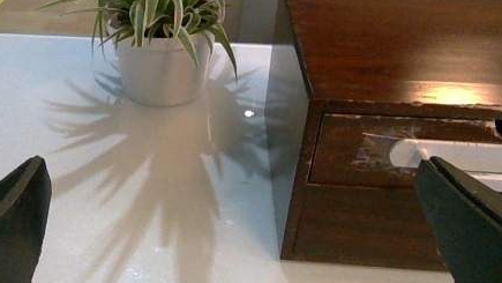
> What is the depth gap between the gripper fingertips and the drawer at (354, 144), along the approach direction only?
Approx. 9 inches.
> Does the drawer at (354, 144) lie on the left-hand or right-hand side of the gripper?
Right.
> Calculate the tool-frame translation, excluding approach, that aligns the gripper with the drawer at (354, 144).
Right by 5 inches and down by 7 inches.
